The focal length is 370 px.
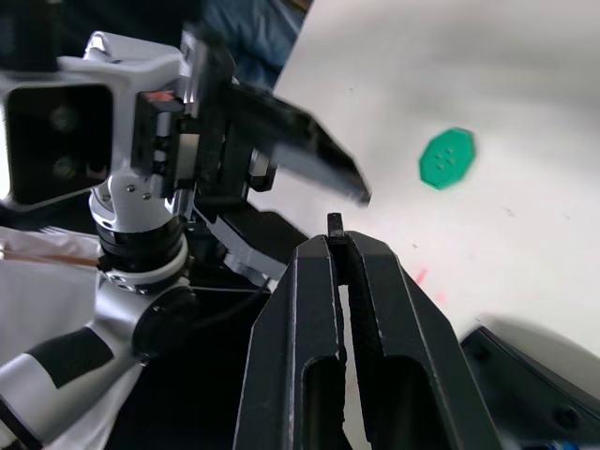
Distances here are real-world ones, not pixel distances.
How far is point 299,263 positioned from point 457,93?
0.840 ft

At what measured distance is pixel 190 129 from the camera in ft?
0.474

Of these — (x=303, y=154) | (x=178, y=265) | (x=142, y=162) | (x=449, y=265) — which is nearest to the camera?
(x=303, y=154)

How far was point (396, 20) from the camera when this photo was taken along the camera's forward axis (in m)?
0.376

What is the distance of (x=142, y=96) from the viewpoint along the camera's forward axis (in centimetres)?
14.8

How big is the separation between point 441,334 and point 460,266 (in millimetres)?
188

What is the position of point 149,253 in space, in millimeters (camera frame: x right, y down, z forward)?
(-108, 22, 267)

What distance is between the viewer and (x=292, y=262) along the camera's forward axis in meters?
0.078

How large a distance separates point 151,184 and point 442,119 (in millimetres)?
221

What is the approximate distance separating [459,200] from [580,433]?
143 millimetres

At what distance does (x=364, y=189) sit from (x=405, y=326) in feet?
0.213

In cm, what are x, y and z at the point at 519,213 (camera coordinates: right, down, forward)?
(12.8, -0.6, 21.2)

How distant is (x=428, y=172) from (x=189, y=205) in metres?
0.183

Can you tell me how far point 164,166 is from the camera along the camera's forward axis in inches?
5.94

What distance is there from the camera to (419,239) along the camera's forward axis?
0.266 metres

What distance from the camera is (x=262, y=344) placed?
6.2 cm

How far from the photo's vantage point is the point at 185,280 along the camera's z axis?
0.310 meters

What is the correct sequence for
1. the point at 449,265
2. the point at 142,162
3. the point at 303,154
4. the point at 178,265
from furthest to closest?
the point at 178,265 → the point at 449,265 → the point at 142,162 → the point at 303,154

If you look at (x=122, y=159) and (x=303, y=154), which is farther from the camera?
(x=122, y=159)

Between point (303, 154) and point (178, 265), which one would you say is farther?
point (178, 265)

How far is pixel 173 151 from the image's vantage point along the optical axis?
5.76 inches

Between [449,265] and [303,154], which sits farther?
[449,265]

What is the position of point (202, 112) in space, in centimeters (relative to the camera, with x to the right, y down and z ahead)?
(-3.8, -4.3, 14.3)
